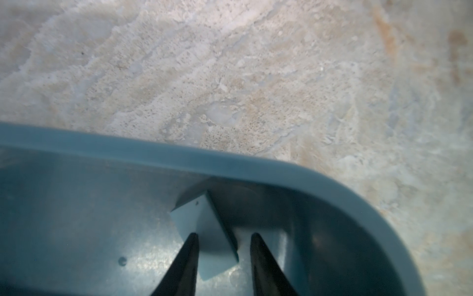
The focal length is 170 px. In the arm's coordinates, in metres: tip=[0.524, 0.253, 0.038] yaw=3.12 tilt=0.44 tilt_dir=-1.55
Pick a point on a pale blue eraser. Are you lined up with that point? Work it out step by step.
Pale blue eraser: pixel (189, 217)
Going straight down, the gripper lands at: (227, 240)
Error right in the image: about -0.022 m
Error up in the image: about 0.012 m
Image right, in the arm's axes = (cos(yaw), sin(yaw)) = (cos(3.12), sin(3.12)) = (-1.000, 0.022)
Image up, in the arm's axes = (-sin(yaw), cos(yaw)) = (-0.022, -1.000)
Move = error right * image right + error up * image up = -0.022 * (-1.000, 0.022) + 0.012 * (-0.022, -1.000) = (0.022, -0.012) m
Target = tip + move = (0.524, 0.253) + (0.022, -0.012) = (0.546, 0.241) m
Distance to move = sqrt(0.022^2 + (-0.012)^2) = 0.025 m
Lined up (within 0.02 m)? 0.025 >= 0.02, so no
